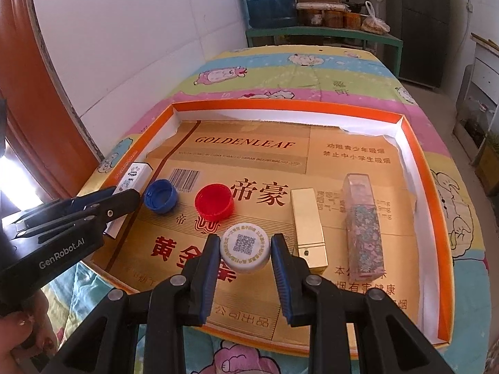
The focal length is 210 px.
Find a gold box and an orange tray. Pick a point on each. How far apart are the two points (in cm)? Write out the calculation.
Gold box: at (308, 225), depth: about 13.1 cm
Orange tray: at (417, 158), depth: about 14.6 cm
Difference across the image: about 12.8 cm
Depth difference = 14.6 - 13.1 = 1.5 cm
Distance = sqrt(difference across the image^2 + depth difference^2) = sqrt(12.8^2 + 1.5^2) = 12.9 cm
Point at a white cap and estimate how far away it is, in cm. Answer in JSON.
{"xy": [246, 248], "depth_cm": 11.3}
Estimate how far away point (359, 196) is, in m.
0.14
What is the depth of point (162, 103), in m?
0.36
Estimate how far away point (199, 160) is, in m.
0.21
